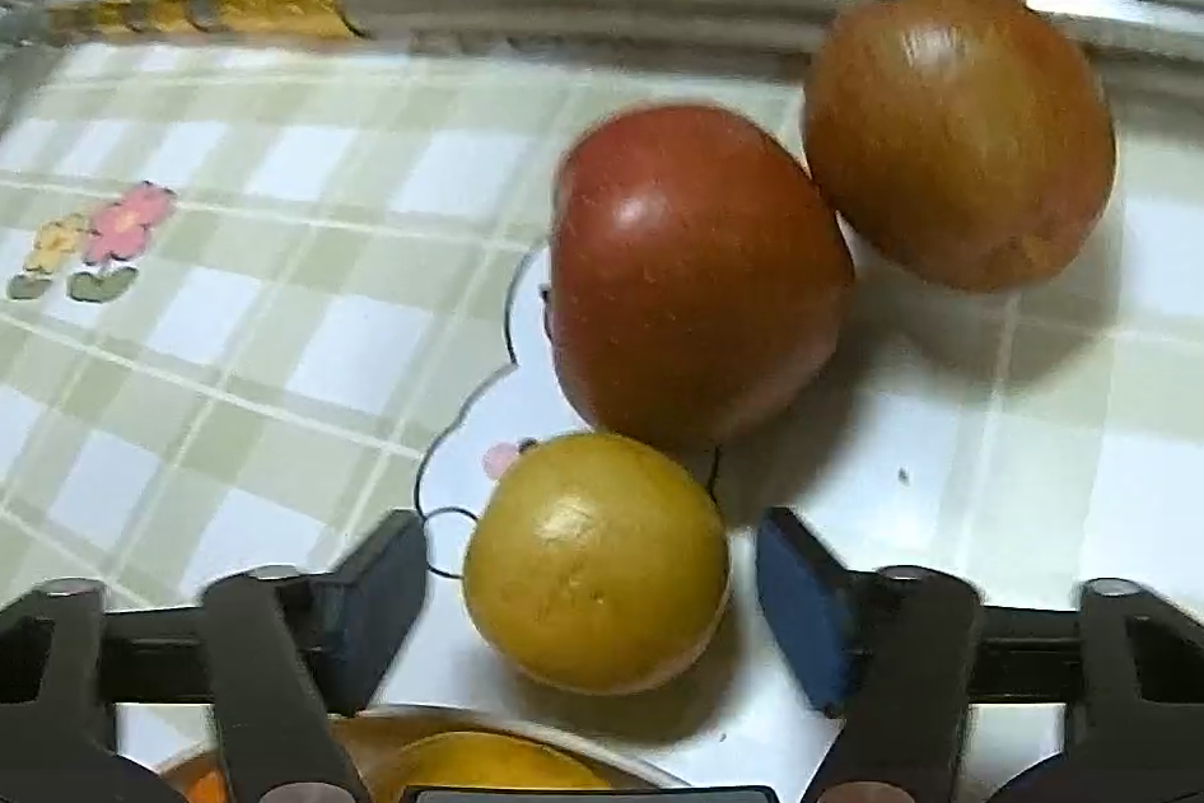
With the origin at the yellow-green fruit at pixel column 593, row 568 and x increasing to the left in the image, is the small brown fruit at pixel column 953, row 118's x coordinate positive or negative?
negative
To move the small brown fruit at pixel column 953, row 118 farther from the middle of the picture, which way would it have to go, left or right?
right
